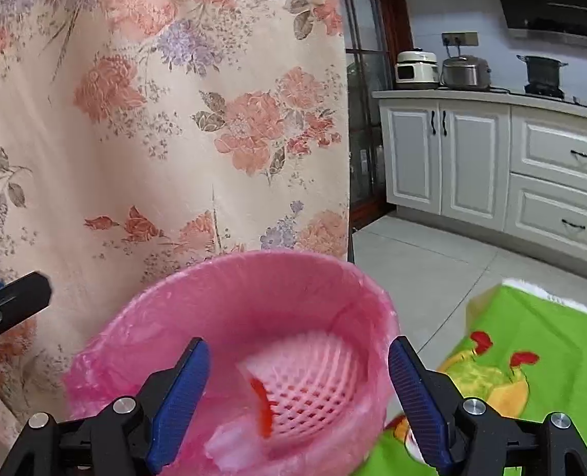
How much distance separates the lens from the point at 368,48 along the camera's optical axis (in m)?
1.765

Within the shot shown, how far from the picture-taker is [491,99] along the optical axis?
1.145 m

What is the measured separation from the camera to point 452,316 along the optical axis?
1.104m

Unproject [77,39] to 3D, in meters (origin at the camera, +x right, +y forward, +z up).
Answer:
(-0.225, 0.224, 0.215)

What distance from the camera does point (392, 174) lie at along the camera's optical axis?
70.91 inches

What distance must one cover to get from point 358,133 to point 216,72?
5.604 ft

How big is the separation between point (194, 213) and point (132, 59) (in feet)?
0.610

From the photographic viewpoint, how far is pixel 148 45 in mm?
265

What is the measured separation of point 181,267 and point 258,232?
0.130 metres

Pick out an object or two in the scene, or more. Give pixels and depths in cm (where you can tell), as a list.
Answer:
- bag (192, 296): 30.6 cm
- net (322, 376)

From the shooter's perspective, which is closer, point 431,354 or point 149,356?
point 149,356

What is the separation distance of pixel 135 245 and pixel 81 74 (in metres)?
0.205

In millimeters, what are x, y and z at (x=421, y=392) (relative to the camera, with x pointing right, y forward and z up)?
(37, 78, -44)

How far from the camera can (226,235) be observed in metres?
0.382

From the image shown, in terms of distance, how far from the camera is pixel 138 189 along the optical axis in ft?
0.999

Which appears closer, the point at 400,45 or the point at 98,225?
the point at 98,225

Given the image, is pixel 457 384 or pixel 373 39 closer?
pixel 457 384

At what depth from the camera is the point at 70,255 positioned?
29.7 centimetres
